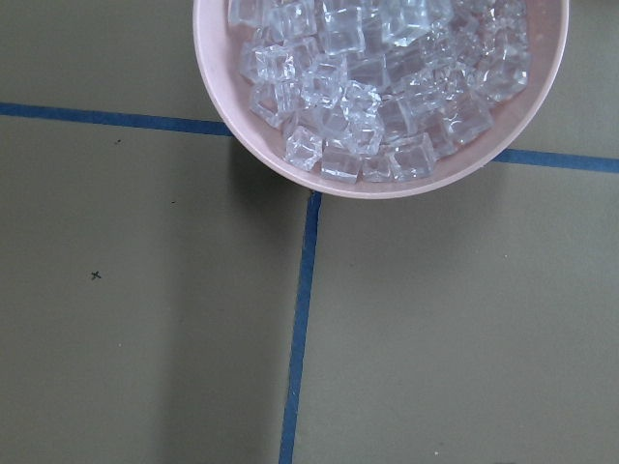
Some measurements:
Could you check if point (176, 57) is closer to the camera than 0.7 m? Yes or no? Yes.
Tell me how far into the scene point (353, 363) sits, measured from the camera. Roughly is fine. 35 cm.
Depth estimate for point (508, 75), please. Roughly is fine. 27 cm.
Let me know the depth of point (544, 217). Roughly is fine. 33 cm.
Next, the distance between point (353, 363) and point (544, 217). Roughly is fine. 18 cm.
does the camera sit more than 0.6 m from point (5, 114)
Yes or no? No.
